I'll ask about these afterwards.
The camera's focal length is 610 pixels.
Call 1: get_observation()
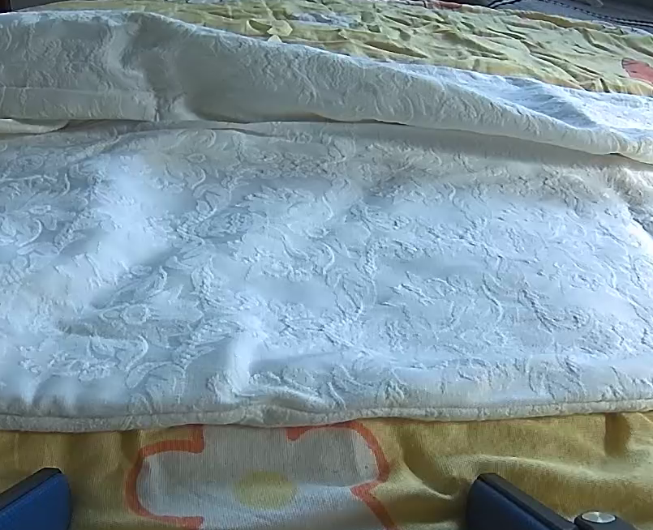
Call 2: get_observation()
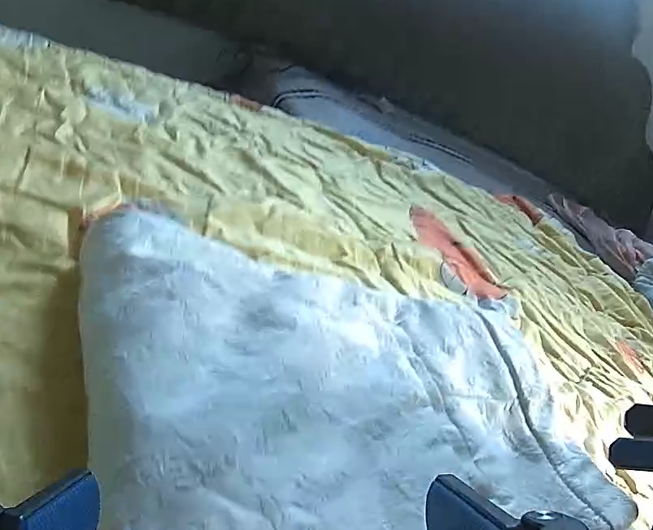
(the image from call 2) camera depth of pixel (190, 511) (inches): 6.4
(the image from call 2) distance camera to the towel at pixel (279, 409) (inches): 9.1
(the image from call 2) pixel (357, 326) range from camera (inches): 11.5
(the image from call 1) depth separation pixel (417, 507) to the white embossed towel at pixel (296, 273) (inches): 2.5
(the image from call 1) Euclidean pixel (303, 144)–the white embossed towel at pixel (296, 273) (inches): 3.7
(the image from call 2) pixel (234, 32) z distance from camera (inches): 51.8
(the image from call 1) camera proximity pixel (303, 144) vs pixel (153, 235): pixel (153, 235)
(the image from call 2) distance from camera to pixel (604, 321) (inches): 26.5
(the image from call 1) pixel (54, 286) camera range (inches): 7.1
